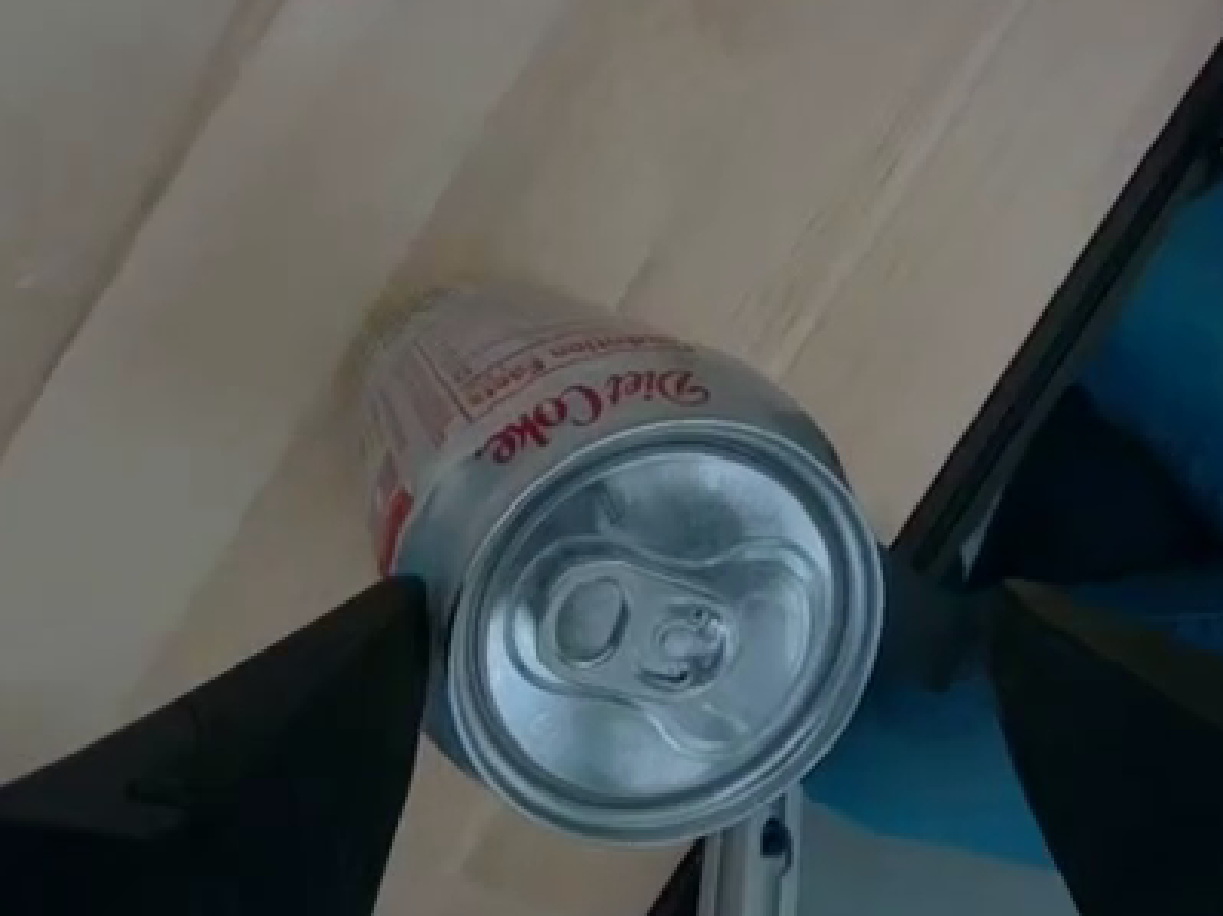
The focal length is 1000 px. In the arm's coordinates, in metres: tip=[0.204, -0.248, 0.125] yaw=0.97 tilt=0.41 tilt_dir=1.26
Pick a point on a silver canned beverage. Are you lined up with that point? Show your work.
Silver canned beverage: at (614, 507)
Where the gripper would land: (695, 603)
Error right in the image ≈ -0.009 m
Error up in the image ≈ 0.012 m
Image right, in the arm's axes = (cos(yaw), sin(yaw)) = (cos(0.97), sin(0.97)) = (0.565, 0.825)
Image up, in the arm's axes = (-sin(yaw), cos(yaw)) = (-0.825, 0.565)
Move = error right × image right + error up × image up = -0.009 × (0.565, 0.825) + 0.012 × (-0.825, 0.565) = (-0.015, -0.001) m
Target = tip + move = (0.204, -0.248) + (-0.015, -0.001) = (0.189, -0.249) m
Distance to move = √((-0.015)² + (-0.001)²) = 0.015 m
Lined up (within 0.02 m)? 0.015 < 0.02, so yes
